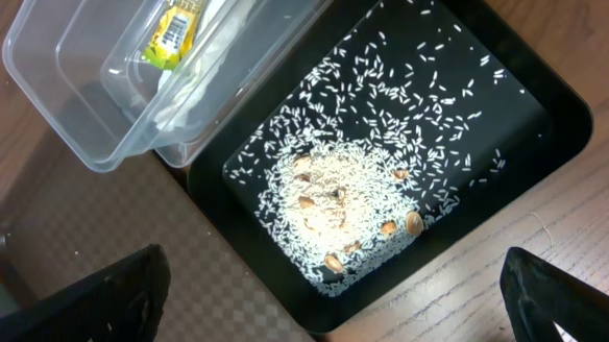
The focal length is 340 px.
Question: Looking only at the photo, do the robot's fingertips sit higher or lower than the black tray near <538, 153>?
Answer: In the photo, the robot's fingertips appear lower than the black tray near <538, 153>.

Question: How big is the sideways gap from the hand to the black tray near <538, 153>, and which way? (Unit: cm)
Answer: My estimate is 15.3 cm to the right.

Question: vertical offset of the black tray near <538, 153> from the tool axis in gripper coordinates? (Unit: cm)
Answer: It's 3.3 cm down in the gripper's frame.

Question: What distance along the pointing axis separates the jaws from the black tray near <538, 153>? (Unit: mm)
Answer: I'd say 156 mm.

